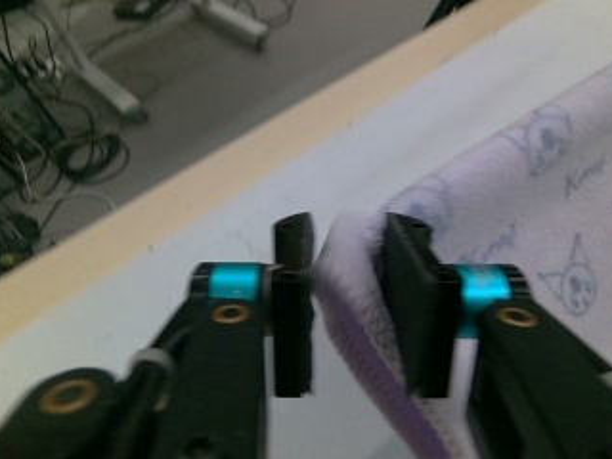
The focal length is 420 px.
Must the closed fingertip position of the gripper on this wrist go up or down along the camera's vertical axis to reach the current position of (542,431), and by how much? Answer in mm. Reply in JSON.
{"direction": "down", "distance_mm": 20}

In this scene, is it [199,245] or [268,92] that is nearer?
[199,245]

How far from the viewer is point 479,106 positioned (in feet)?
1.200

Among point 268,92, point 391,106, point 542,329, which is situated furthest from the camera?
point 268,92

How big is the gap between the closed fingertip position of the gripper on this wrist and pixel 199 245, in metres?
0.215

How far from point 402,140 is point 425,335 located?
288mm

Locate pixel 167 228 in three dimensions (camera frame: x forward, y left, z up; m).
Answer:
(0.324, 0.108, 0.001)

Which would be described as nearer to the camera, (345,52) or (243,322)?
(243,322)

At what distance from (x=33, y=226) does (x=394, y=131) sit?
124.6cm

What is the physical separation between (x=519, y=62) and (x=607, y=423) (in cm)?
42.5

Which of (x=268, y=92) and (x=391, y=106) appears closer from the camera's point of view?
(x=391, y=106)

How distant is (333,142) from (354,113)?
4.7cm

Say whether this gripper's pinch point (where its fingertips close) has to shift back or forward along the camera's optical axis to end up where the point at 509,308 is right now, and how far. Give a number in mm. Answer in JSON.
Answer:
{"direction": "back", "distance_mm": 34}

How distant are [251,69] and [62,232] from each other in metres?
0.877

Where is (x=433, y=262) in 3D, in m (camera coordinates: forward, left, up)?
(0.091, -0.028, -0.007)

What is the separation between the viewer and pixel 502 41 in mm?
420

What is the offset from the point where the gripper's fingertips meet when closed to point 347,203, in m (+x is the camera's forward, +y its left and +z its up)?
(0.203, -0.021, 0.027)

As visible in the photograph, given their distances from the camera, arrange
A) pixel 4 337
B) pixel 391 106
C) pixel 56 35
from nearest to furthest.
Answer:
pixel 4 337
pixel 391 106
pixel 56 35

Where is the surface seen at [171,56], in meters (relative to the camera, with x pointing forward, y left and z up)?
(1.691, 0.550, 0.707)

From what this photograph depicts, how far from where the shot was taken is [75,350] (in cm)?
27.2

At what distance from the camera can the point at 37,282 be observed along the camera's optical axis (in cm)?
31.7

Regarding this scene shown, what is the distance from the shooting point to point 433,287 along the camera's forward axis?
3.31 inches

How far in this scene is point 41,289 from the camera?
311mm

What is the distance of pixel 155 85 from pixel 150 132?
27.6 cm

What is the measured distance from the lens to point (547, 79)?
1.241 ft

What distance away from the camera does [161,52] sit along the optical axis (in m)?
1.719

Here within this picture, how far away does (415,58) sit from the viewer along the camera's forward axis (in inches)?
17.36
